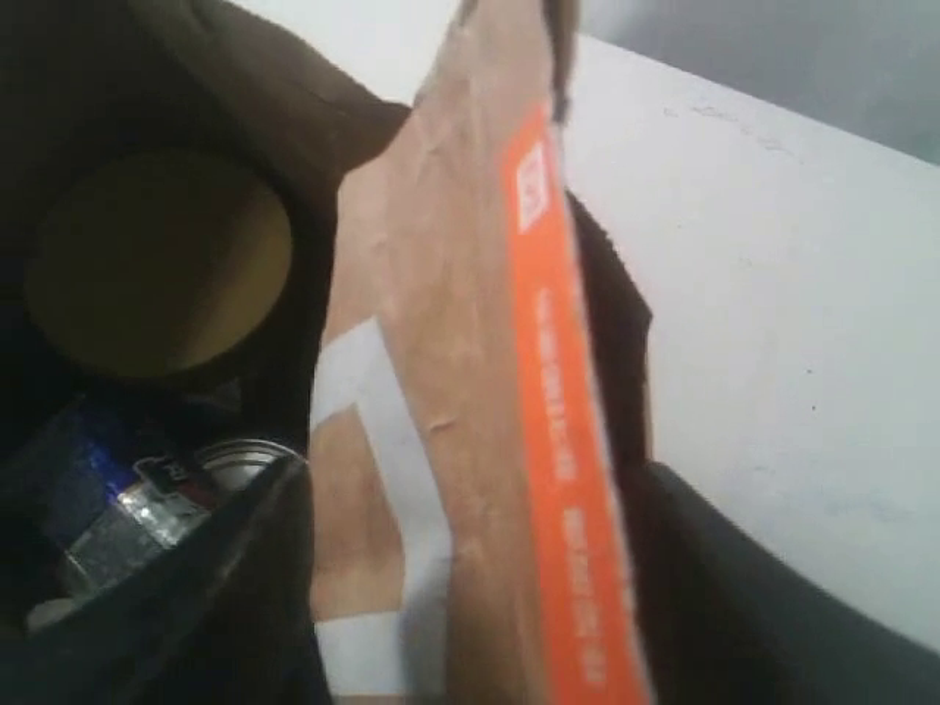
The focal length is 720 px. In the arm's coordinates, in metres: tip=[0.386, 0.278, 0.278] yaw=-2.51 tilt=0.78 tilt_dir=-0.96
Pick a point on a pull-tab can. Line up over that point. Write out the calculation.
Pull-tab can: at (243, 463)
Spot straight below the gripper: (441, 603)
Error right in the image ≈ -0.077 m
Error up in the image ≈ 0.042 m
Image right, in the arm's axes = (cos(yaw), sin(yaw)) = (cos(-2.51), sin(-2.51)) = (-0.807, -0.590)
Image up, in the arm's axes = (-sin(yaw), cos(yaw)) = (0.590, -0.807)
Move = error right × image right + error up × image up = -0.077 × (-0.807, -0.590) + 0.042 × (0.590, -0.807) = (0.087, 0.012) m
Target = tip + move = (0.386, 0.278) + (0.087, 0.012) = (0.473, 0.290) m
Distance to move = √(0.087² + 0.012²) = 0.088 m
Lined up already (within 0.02 m)? 0.088 ≥ 0.02, so no
